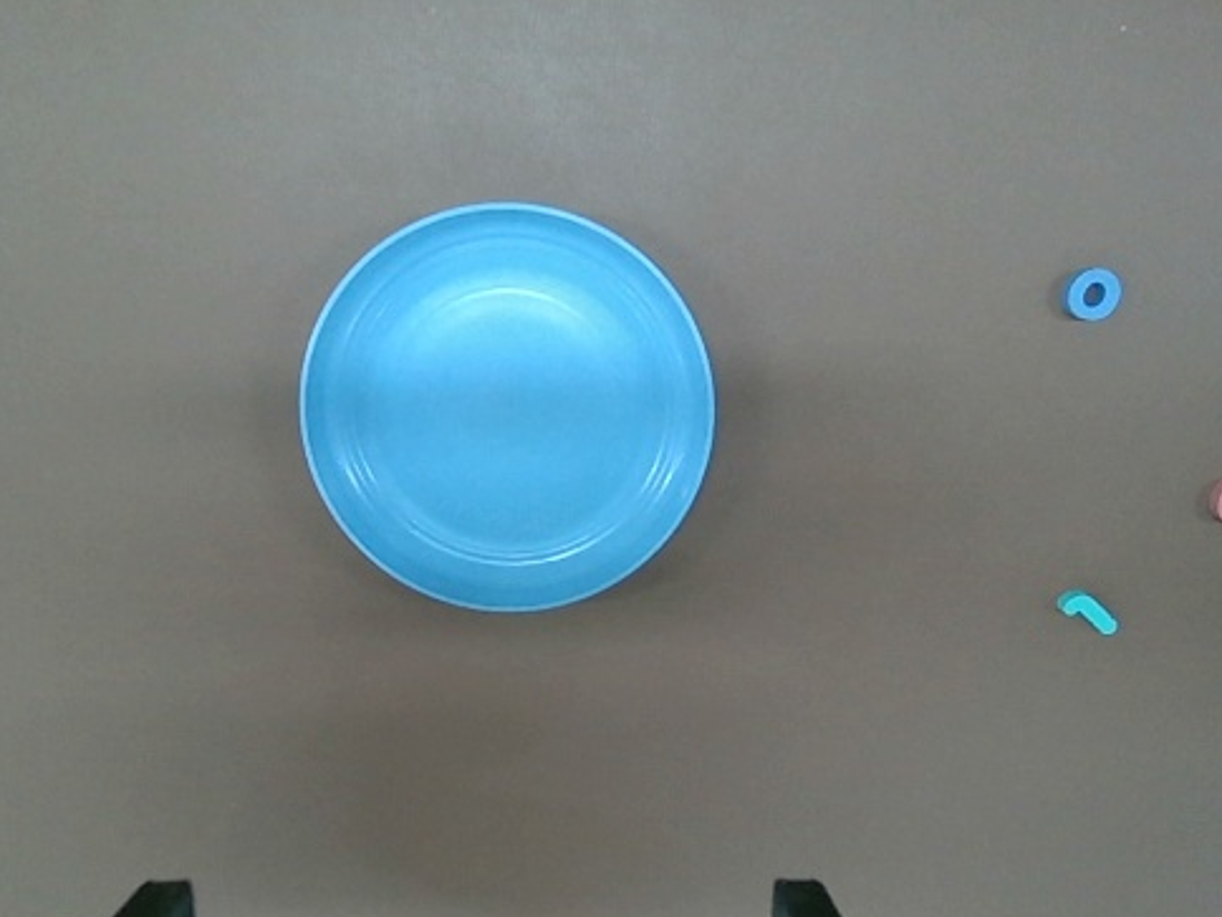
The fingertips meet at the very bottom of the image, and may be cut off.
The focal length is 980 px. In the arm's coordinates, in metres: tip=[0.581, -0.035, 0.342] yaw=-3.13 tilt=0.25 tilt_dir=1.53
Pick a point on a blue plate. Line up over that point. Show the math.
Blue plate: at (506, 407)
Spot straight below the gripper: (535, 427)
Gap right in the image ≈ -0.014 m
Gap up in the image ≈ 0.010 m
Image right, in the arm's axes = (cos(yaw), sin(yaw)) = (cos(-3.13), sin(-3.13)) = (-1.000, -0.012)
Image up, in the arm's axes = (-sin(yaw), cos(yaw)) = (0.012, -1.000)
Move = gap right × image right + gap up × image up = -0.014 × (-1.000, -0.012) + 0.010 × (0.012, -1.000) = (0.014, -0.010) m
New position = tip + move = (0.581, -0.035) + (0.014, -0.010) = (0.595, -0.045) m
Length of the move = √(0.014² + (-0.010)²) = 0.017 m
Lined up already (within 0.02 m)? 0.017 < 0.02, so yes
